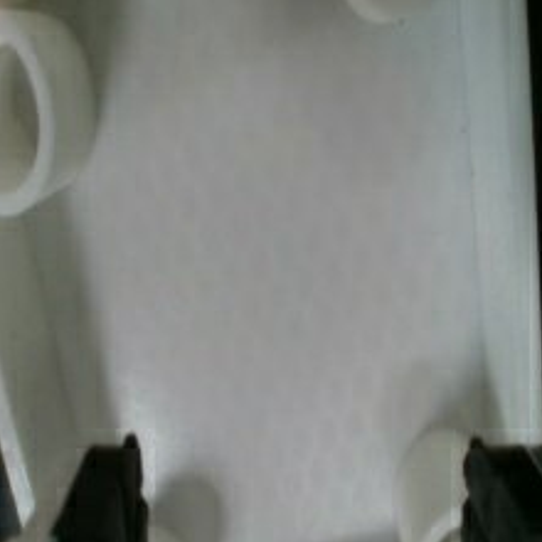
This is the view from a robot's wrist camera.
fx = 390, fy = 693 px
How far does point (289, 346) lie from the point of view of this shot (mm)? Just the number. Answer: 142
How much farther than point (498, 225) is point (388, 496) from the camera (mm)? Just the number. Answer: 32
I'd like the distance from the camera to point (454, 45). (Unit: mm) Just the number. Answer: 122
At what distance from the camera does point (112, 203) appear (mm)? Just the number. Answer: 138
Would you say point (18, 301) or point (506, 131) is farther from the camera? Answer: point (18, 301)
